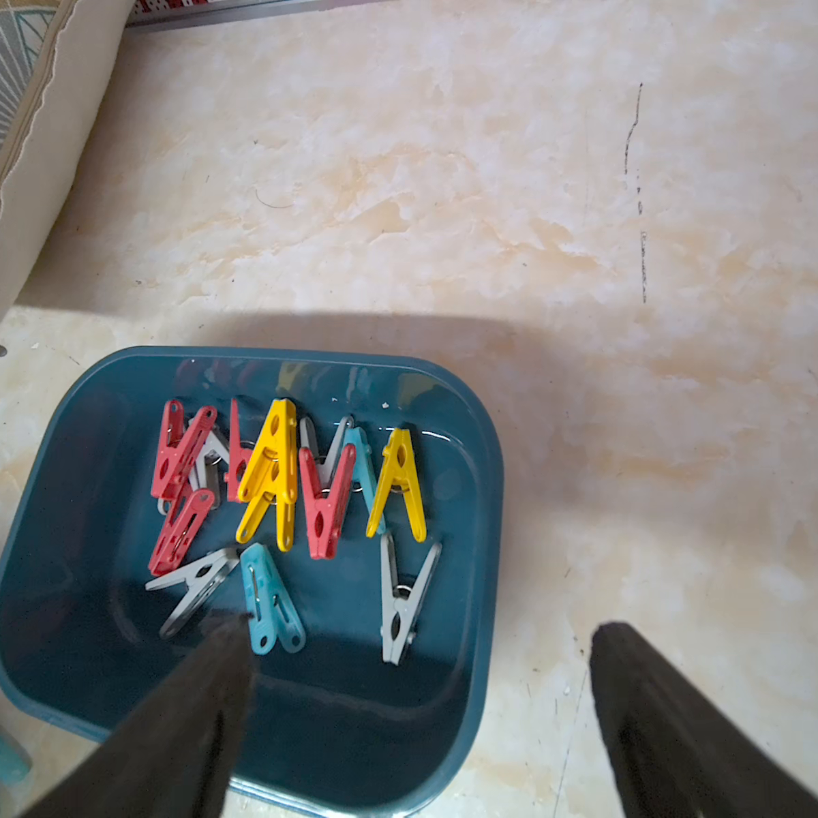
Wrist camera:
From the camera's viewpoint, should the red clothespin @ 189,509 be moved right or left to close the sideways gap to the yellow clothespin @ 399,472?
Right
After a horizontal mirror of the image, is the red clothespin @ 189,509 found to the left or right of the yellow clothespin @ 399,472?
Right
